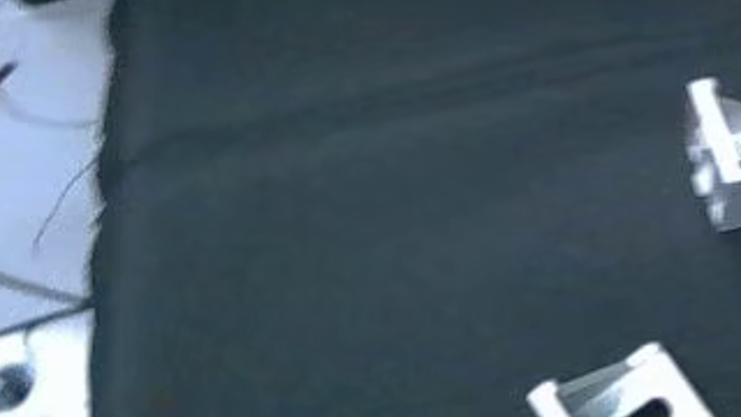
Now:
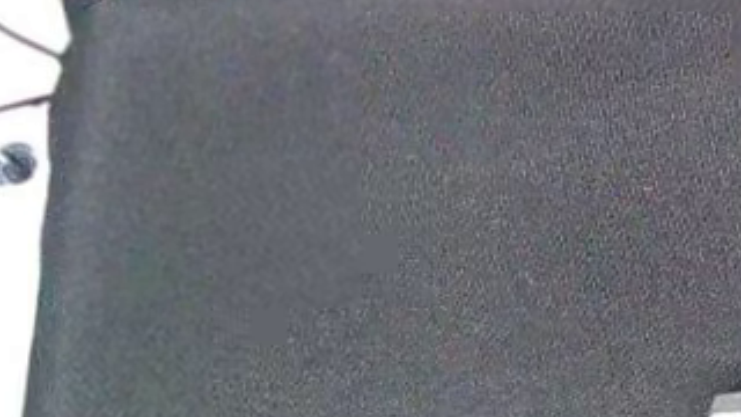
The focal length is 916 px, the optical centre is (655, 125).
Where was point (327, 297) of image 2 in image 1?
[327, 364]
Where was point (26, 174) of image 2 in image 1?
[23, 393]
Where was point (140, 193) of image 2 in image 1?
[172, 307]
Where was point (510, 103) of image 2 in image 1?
[455, 199]
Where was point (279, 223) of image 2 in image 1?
[284, 314]
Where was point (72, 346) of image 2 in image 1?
out of view
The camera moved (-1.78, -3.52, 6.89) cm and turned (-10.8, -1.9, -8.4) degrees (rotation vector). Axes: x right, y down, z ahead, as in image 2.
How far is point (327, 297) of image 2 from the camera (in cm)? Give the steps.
Same point in image 1: (327, 364)
Lens distortion: small
Corrected for the turn = (327, 364) rotated by (10.8, 1.9, 8.4) degrees = (351, 139)
Shift in y = 139 - 297 = -158 px
Pixels from centre = 139 - 125 = 14 px
Depth = (focal length * move down - pixels from centre * move ahead) / shift = (916 * (-3.52) - 14 * 6.89) / (-158) = (-3224.32 - 96.46) / (-158) = -3320.78 / (-158) = 21.0 cm
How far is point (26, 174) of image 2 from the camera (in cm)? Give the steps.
Same point in image 1: (23, 393)
Lens distortion: too large to triangulate
Depth by eye ≈ 66.2 cm
